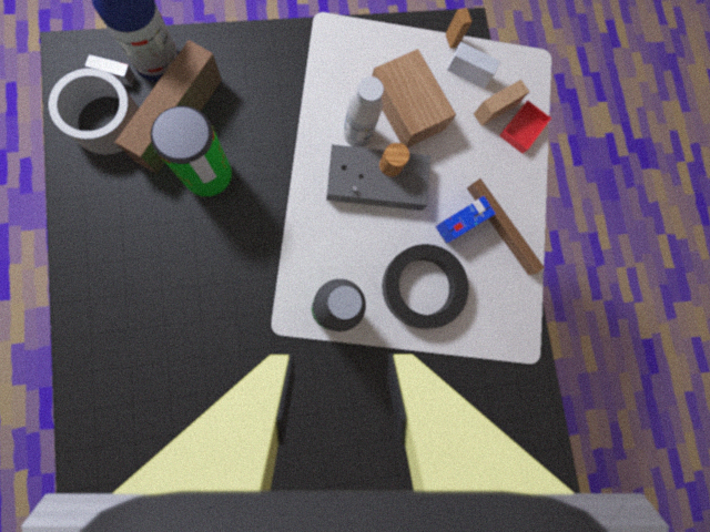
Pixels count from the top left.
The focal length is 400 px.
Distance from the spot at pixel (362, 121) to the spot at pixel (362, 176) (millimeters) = 74 mm
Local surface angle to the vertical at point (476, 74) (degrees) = 0 degrees
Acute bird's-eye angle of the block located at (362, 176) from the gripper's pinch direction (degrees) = 5 degrees
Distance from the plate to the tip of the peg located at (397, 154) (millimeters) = 38 mm
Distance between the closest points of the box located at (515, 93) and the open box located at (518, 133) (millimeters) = 6 mm
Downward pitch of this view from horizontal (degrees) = 79 degrees
